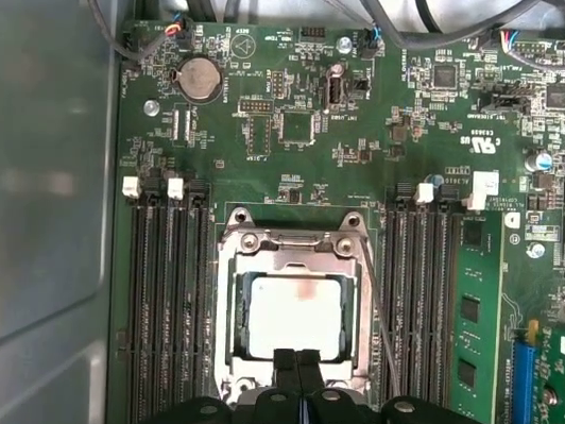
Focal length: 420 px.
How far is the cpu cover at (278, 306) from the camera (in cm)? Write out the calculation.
Real span ≈ 7.7 cm
Opposite edges: (216, 304), (372, 310)
Apparent span = sqrt((372 - 216)^2 + (310 - 304)^2) = 156 px
Distance from the camera = focal length * real span / apparent span = 420 * 7.7 / 156 = 20.7 cm
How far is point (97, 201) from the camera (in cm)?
19.3
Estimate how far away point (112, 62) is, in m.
0.202
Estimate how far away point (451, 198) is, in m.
0.196
